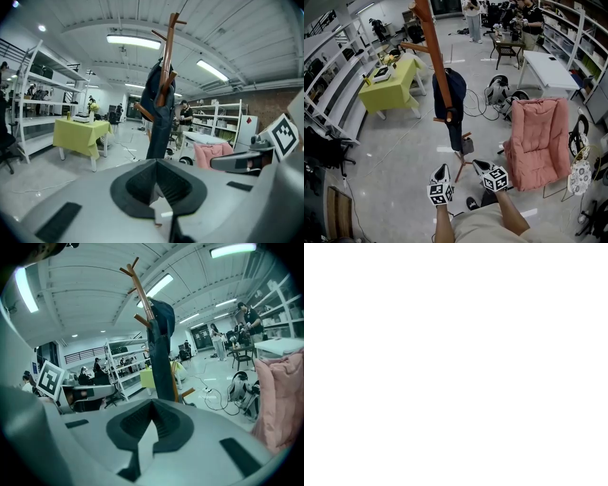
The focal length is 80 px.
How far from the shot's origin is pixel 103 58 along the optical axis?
233.7 centimetres

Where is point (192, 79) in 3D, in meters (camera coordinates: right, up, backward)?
(1.746, 1.848, -2.984)

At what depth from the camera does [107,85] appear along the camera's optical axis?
4343 millimetres

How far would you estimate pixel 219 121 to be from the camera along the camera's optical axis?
2.496 m

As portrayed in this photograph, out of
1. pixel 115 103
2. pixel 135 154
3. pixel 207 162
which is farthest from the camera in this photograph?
pixel 115 103

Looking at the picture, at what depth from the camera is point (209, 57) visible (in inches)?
59.61

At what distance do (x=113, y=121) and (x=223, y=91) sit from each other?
4975 mm

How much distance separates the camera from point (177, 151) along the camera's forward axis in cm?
229.4

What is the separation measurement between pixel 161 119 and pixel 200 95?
4.821m

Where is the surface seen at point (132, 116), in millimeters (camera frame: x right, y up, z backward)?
(-1347, 359, -5334)

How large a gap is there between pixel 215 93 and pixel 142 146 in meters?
4.122

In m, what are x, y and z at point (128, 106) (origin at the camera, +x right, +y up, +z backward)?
(-1.633, 1.003, -5.254)

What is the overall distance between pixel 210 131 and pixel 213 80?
6.976 feet

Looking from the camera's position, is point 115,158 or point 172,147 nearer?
point 115,158

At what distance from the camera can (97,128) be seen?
1037 mm

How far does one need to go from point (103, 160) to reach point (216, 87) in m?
4.333

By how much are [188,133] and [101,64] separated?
13.148 feet

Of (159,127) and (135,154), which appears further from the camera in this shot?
(135,154)

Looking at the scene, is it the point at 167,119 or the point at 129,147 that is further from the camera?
the point at 129,147

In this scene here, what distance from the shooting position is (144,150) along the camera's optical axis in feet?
7.052

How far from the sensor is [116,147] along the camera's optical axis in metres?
2.011

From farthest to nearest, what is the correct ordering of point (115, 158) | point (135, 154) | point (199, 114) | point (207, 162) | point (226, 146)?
1. point (199, 114)
2. point (135, 154)
3. point (115, 158)
4. point (226, 146)
5. point (207, 162)

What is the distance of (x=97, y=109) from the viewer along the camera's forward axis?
42.00 inches
